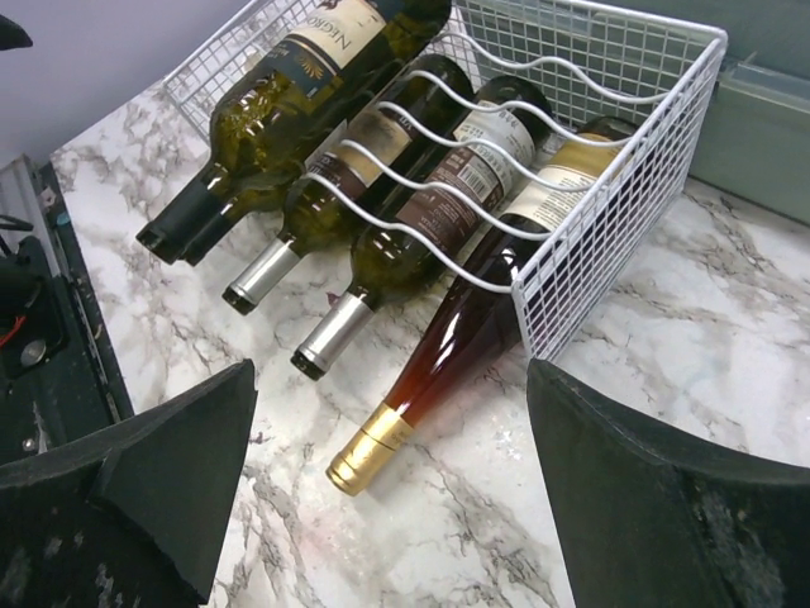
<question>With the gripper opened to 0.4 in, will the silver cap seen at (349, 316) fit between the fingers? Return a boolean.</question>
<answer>False</answer>
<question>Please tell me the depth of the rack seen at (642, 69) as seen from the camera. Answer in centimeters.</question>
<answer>Approximately 32.7 cm.</answer>
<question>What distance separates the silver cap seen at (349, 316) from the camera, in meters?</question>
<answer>Roughly 0.374 m from the viewpoint.</answer>
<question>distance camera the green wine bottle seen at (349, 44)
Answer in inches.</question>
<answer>Estimated at 13.4 in.</answer>
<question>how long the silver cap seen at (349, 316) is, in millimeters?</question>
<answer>Estimated 59 mm.</answer>
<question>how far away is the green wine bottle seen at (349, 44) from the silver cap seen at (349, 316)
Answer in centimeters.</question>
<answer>Around 19.0 cm, point to point.</answer>
